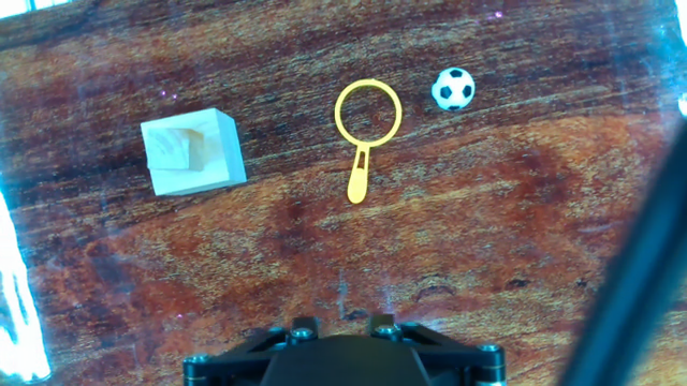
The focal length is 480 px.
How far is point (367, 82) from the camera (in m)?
0.418
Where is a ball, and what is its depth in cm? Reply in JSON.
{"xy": [454, 88], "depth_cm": 38.9}
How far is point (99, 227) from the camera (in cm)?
43.3
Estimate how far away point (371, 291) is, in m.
0.426
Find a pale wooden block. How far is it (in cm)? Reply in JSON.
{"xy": [193, 152], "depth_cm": 35.1}
